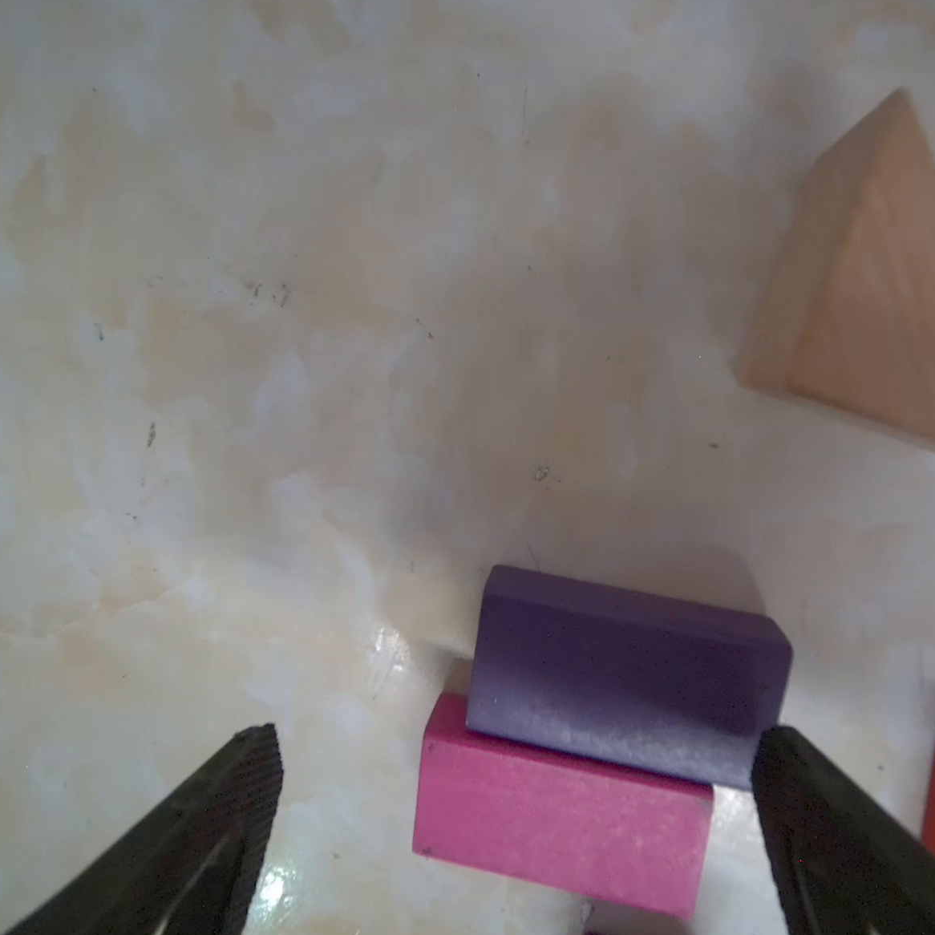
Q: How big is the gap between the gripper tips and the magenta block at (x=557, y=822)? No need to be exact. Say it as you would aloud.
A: One inch.
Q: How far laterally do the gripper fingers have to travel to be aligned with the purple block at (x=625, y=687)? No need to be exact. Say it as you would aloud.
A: One inch to the right.
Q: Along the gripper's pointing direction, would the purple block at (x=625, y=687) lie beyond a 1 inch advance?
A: Nope.
